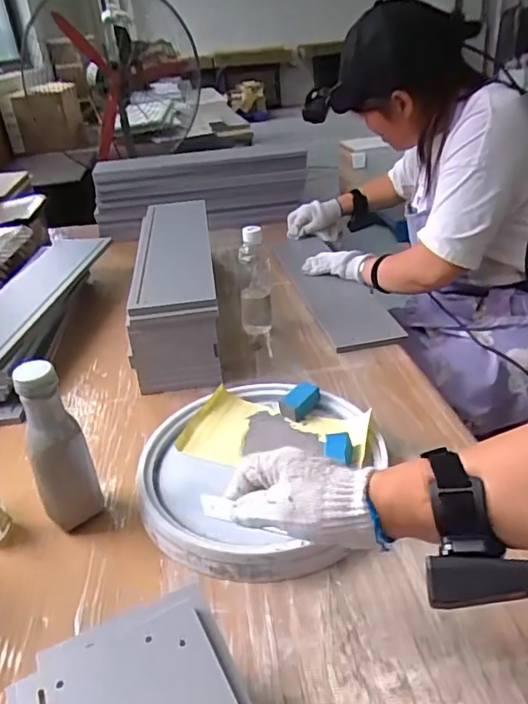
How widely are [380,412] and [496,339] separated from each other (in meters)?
0.402

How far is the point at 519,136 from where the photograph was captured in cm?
98.4

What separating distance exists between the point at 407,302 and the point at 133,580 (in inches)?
34.25

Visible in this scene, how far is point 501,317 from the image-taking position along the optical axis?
103.8 cm

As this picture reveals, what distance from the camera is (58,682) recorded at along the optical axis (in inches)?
14.98

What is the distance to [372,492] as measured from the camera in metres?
0.403

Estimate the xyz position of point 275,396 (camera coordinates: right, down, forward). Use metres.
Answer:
(0.017, 0.064, 0.798)

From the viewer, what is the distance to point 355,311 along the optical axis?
3.978 ft

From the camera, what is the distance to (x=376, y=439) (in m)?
0.688

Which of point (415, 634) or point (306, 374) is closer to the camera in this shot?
point (415, 634)

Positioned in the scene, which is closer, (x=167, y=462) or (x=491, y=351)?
(x=167, y=462)

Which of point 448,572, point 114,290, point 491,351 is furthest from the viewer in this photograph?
point 114,290

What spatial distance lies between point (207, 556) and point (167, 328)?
37.4 centimetres

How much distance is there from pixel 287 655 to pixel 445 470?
9.13 inches

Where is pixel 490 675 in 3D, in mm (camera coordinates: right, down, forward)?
(188, 269, 455)

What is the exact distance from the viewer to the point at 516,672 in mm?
458

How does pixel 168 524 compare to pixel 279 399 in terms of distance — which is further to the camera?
pixel 279 399

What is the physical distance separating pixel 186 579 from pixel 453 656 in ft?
0.865

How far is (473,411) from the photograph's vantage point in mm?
989

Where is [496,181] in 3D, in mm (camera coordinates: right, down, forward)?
(393, -288, 925)

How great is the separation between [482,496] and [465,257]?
65.7 cm

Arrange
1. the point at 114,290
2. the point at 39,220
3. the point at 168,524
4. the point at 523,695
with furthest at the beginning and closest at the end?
the point at 39,220
the point at 114,290
the point at 168,524
the point at 523,695

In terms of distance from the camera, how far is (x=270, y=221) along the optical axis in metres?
1.735
